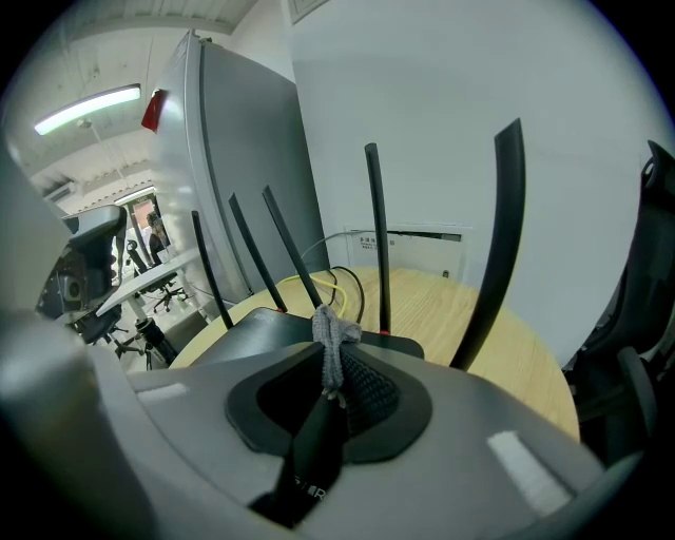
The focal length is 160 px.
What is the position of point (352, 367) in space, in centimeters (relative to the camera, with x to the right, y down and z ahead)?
(0.9, 5.9, 8.3)

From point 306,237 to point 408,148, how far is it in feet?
1.54

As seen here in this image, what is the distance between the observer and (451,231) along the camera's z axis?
0.880 ft

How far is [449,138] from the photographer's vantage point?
197 mm

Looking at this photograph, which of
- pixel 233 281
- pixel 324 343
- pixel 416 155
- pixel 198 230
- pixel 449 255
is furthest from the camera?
pixel 233 281

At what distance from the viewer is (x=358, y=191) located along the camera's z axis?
358 millimetres

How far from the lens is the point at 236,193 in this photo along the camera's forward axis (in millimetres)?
337

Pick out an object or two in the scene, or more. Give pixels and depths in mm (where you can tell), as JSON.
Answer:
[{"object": "bunched grey cloth", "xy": [333, 341], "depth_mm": 100}, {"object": "antenna", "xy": [504, 247]}]

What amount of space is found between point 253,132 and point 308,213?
13.65 inches

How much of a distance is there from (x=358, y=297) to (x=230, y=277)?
0.30 meters

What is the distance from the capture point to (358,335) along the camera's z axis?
0.11 m

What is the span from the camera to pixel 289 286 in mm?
357

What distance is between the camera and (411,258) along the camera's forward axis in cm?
33.3

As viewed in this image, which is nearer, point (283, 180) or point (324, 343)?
point (324, 343)

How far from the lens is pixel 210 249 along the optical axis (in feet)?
1.03

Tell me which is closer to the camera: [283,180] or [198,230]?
[198,230]

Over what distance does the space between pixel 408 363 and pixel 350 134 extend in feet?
1.36

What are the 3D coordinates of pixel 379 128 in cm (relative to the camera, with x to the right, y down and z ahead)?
(8.7, -28.2, 25.8)
